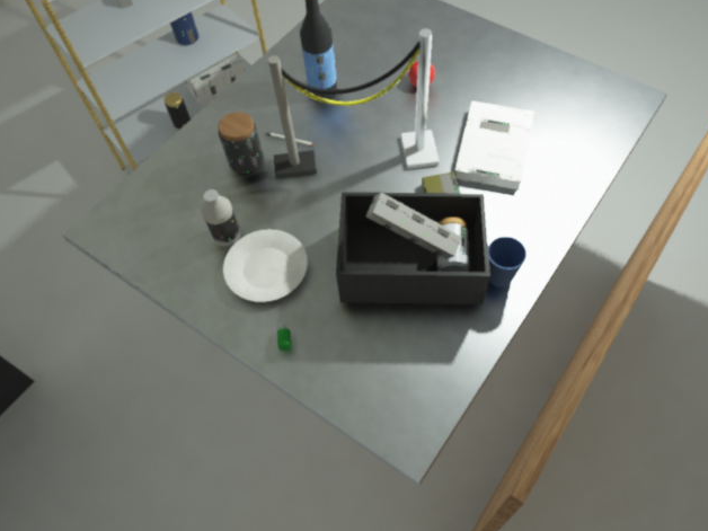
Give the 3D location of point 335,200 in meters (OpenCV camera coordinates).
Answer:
(-0.043, -0.152, 1.479)

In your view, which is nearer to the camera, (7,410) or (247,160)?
(247,160)

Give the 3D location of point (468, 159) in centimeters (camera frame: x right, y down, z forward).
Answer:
(26.9, -24.9, 147.8)

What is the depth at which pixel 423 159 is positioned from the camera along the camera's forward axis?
59.40 inches

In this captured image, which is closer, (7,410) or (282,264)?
(282,264)

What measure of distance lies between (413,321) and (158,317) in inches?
48.27

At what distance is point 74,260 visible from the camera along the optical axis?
7.778 feet

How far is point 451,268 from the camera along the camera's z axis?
129.7 centimetres

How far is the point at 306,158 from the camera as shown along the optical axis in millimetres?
1529

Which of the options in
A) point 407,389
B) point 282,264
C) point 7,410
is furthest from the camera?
point 7,410

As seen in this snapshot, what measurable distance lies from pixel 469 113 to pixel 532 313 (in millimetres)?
878

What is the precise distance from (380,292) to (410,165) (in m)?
0.370

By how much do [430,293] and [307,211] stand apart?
36.7 centimetres

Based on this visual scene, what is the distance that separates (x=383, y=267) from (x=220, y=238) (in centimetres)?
36.5

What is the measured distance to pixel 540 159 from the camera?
59.44 inches

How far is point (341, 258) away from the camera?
1254 millimetres

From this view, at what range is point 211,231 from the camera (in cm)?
139.2

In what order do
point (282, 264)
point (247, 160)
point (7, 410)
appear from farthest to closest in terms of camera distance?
point (7, 410) > point (247, 160) > point (282, 264)

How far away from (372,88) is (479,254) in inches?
23.59

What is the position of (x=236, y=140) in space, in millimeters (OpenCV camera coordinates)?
(-264, -281, 1432)

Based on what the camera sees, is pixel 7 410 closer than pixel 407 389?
No

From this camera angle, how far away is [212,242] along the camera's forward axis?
143.5cm

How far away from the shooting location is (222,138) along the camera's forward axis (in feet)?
4.743
